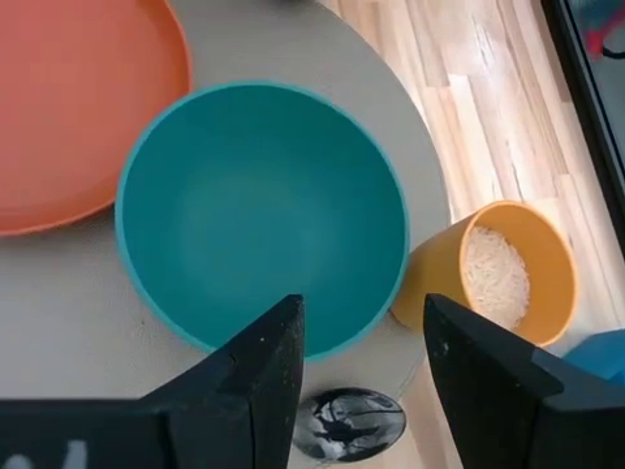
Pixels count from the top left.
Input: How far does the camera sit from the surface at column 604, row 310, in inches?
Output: 14.4 inches
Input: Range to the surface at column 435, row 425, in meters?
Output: 0.287 meters
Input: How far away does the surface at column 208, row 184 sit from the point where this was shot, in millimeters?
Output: 257 millimeters
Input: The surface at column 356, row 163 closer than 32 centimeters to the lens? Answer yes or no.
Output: yes
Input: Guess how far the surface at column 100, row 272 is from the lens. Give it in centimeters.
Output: 24.3 centimeters
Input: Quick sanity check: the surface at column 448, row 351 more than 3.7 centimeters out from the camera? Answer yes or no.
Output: yes
